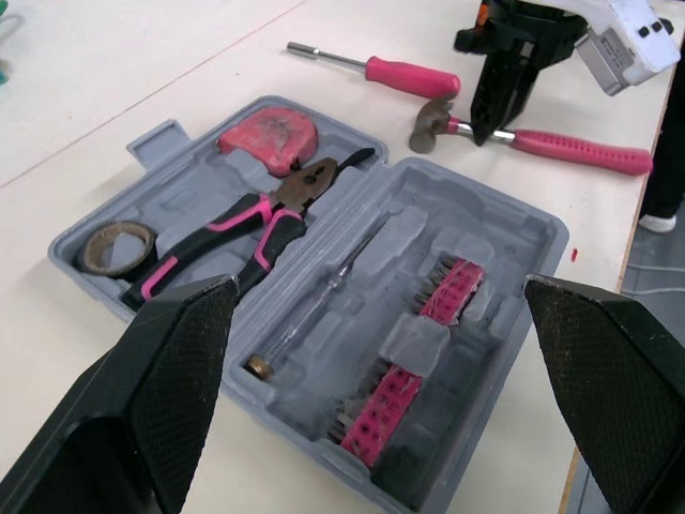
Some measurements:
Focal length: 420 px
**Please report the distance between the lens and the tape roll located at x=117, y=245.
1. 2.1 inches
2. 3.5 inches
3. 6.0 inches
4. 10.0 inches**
4.

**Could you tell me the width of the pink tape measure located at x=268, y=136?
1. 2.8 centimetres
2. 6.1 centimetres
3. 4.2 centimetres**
2.

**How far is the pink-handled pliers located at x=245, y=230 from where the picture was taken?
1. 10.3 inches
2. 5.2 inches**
1.

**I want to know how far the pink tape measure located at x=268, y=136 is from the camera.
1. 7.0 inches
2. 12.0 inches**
2.

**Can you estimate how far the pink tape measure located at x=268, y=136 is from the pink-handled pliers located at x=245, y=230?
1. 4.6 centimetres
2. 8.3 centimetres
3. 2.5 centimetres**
2.

